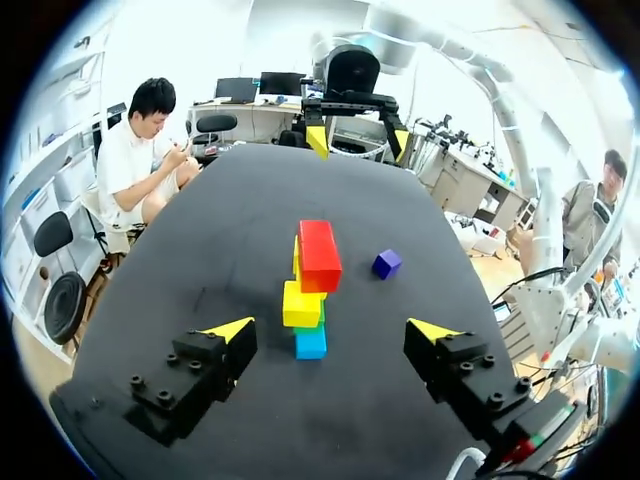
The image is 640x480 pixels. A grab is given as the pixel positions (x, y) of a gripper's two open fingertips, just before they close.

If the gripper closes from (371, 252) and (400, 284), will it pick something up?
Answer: Yes

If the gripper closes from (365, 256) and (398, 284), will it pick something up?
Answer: Yes

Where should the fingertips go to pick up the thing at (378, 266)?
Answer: [[370, 258], [400, 277]]

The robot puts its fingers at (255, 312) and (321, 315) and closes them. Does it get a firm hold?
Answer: No

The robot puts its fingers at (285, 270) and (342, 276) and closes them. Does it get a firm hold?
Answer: Yes

